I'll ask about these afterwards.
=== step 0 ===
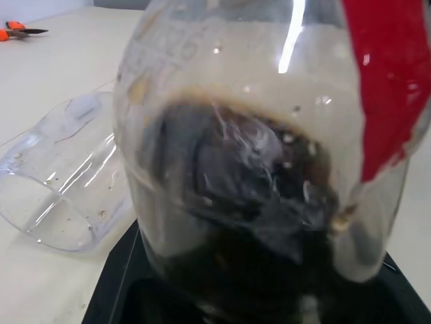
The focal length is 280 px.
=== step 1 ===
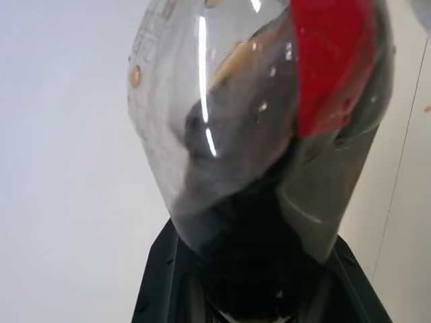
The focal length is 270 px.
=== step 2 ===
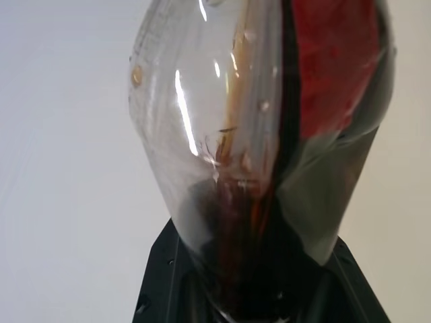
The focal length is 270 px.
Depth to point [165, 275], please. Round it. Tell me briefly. It's roughly 6 cm from the lens.
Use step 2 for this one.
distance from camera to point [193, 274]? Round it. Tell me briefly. About 6 cm from the camera.
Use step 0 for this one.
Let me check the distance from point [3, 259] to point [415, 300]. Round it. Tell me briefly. About 19 cm, straight-line.
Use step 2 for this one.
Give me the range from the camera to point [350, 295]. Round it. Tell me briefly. 6 cm, roughly.
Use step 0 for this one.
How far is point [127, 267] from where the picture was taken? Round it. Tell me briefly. Roughly 6 cm from the viewpoint.
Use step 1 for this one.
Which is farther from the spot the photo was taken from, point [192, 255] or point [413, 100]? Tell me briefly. That's point [413, 100].
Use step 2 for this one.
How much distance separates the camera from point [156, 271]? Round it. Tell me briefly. Depth: 7 cm.
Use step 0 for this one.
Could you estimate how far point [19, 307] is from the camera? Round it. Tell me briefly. Point [19, 307] sits about 14 cm away.
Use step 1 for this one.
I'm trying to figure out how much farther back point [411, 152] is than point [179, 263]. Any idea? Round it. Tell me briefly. 16 cm behind.
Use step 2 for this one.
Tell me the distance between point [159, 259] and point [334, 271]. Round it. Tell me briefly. roughly 5 cm
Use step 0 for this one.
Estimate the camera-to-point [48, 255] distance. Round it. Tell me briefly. Close to 16 cm.
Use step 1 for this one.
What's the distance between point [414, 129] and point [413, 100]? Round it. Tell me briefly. The distance is about 3 cm.
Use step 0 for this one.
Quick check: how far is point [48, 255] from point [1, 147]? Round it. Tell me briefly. Around 15 cm.
